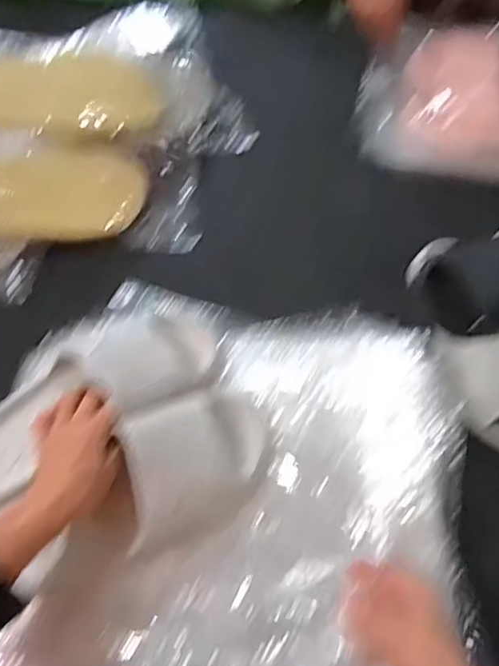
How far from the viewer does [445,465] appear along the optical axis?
1.837 ft

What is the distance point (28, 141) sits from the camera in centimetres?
68.9

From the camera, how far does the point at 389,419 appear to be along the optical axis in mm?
579

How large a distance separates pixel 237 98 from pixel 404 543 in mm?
618

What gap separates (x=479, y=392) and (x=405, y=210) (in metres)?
0.290

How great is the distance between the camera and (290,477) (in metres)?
0.579

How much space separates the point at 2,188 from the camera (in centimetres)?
69.3

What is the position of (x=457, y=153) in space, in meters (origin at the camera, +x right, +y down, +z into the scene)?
(0.298, -0.257, 0.771)

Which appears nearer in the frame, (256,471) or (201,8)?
(256,471)

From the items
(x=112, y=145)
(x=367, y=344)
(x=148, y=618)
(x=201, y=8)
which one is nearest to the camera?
(x=148, y=618)

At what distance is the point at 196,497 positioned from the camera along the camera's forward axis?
565 millimetres

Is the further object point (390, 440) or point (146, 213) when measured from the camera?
point (146, 213)

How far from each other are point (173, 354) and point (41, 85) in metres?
0.379

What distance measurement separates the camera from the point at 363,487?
56.4 cm

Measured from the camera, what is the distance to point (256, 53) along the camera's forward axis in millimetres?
845

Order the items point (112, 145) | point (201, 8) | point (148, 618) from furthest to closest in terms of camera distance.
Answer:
point (201, 8) > point (112, 145) > point (148, 618)

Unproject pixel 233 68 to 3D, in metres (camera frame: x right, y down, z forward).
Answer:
(-0.024, -0.401, 0.818)

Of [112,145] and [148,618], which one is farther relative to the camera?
[112,145]

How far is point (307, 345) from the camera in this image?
2.056 ft

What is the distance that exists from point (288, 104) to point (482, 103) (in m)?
0.280

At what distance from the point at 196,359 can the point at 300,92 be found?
47.0cm

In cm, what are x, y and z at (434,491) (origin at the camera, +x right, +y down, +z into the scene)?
(17.7, 14.7, 55.7)

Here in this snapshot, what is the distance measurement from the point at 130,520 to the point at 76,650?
0.105m
